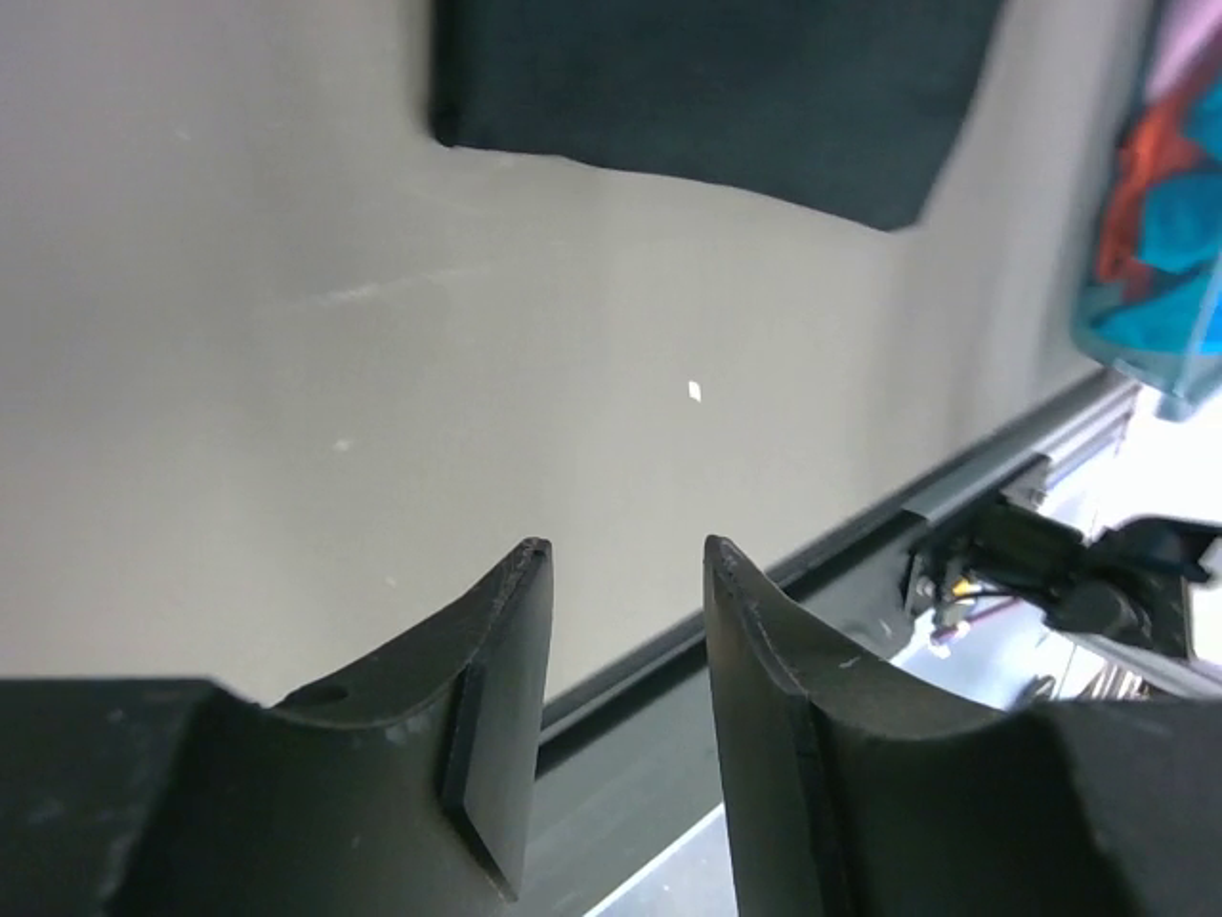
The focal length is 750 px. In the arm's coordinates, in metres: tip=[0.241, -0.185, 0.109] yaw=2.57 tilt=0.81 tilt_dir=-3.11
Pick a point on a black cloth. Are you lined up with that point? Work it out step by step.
Black cloth: at (816, 104)
Going straight down, the gripper lands at: (405, 414)
Error right in the picture ≈ 0.156 m
Error up in the picture ≈ 0.080 m
Picture right, in the arm's axes = (cos(yaw), sin(yaw)) = (cos(2.57), sin(2.57)) = (-0.841, 0.541)
Picture up, in the arm's axes = (-sin(yaw), cos(yaw)) = (-0.541, -0.841)
Move = error right × picture right + error up × picture up = 0.156 × (-0.841, 0.541) + 0.080 × (-0.541, -0.841) = (-0.174, 0.017) m
Goal = tip + move = (0.241, -0.185) + (-0.174, 0.017) = (0.067, -0.168) m
Length of the move = √((-0.174)² + 0.017²) = 0.175 m
Lined up (within 0.02 m)? 0.175 ≥ 0.02, so no
